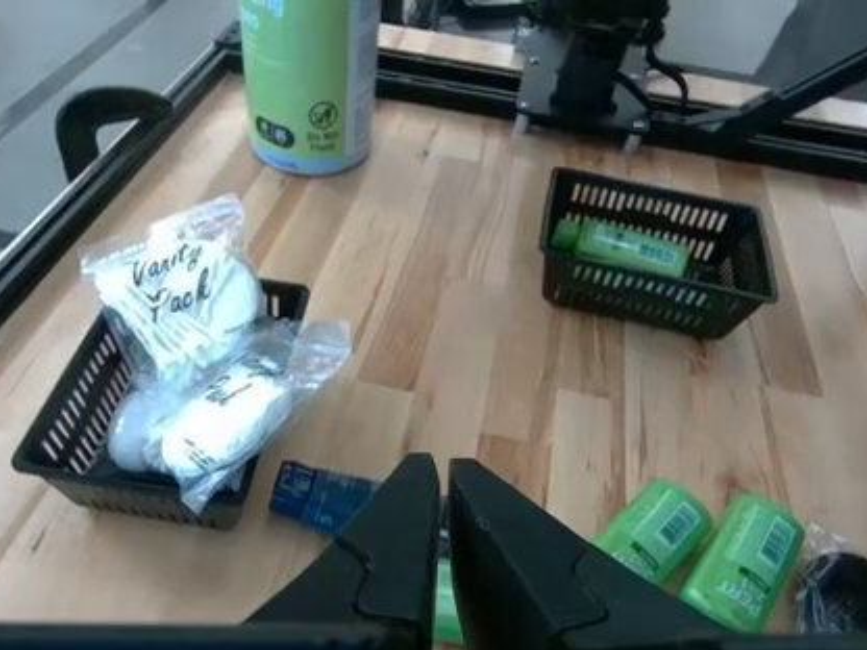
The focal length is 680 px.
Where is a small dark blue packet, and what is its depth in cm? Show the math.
Pixel: (321, 496)
Edges: (315, 528), (329, 471)
Apparent span = √((329 - 315)² + (528 - 471)²) = 59 px
Physical span ≈ 3.0 cm
Distance from the camera = focal length × physical span / apparent span = 680 × 3.0 / 59 = 34.6 cm
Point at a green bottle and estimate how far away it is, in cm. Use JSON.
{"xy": [734, 586], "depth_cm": 32.8}
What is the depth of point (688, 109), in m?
0.667
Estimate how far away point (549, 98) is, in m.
0.664
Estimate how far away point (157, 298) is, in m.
0.369
